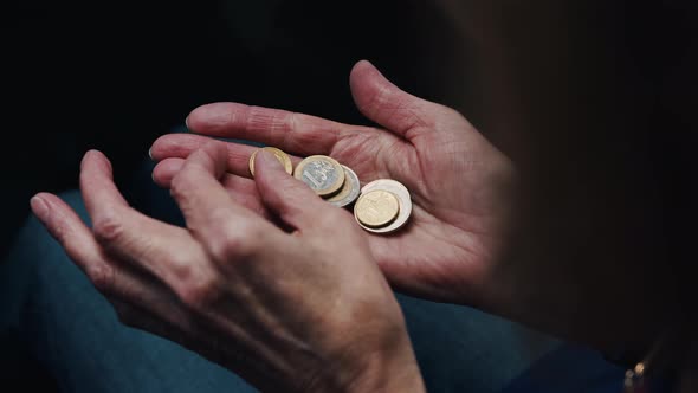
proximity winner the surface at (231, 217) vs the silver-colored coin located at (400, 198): the surface at (231, 217)
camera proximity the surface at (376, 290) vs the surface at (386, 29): the surface at (376, 290)
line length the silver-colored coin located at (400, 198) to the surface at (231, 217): 0.114 meters
